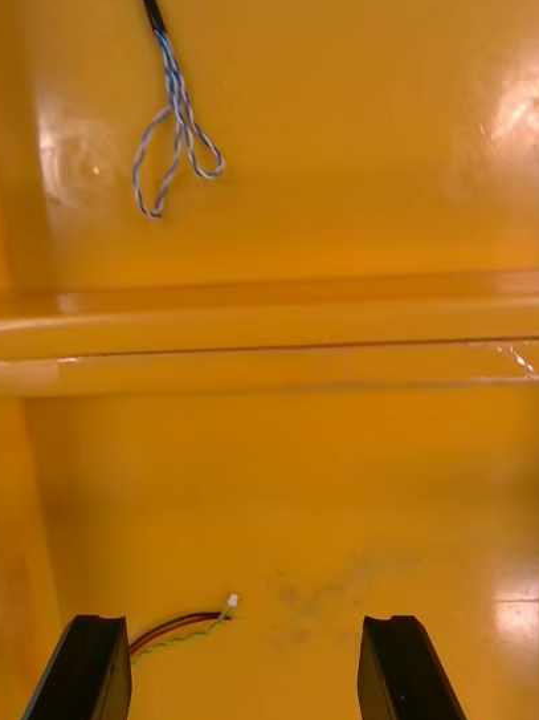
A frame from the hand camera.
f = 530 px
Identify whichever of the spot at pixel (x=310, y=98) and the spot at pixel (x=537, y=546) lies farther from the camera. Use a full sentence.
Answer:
Measured from the camera, the farther of the spot at pixel (x=310, y=98) and the spot at pixel (x=537, y=546) is the spot at pixel (x=537, y=546).
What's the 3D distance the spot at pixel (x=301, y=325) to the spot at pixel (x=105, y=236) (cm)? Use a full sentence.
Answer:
The Euclidean distance from the spot at pixel (x=301, y=325) to the spot at pixel (x=105, y=236) measures 11.4 cm.
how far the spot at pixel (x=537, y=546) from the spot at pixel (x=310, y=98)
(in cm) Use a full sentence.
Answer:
The Euclidean distance from the spot at pixel (x=537, y=546) to the spot at pixel (x=310, y=98) measures 24.9 cm.
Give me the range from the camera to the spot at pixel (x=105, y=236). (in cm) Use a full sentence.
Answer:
Along the camera's viewing axis, the spot at pixel (x=105, y=236) is 24.4 cm out.
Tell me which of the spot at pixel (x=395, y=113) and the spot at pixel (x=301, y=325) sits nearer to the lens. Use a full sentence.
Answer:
The nearer to the camera, of the spot at pixel (x=395, y=113) and the spot at pixel (x=301, y=325), is the spot at pixel (x=301, y=325).
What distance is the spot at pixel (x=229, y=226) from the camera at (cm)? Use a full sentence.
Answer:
By my estimate, the spot at pixel (x=229, y=226) is 24.3 cm from the camera.
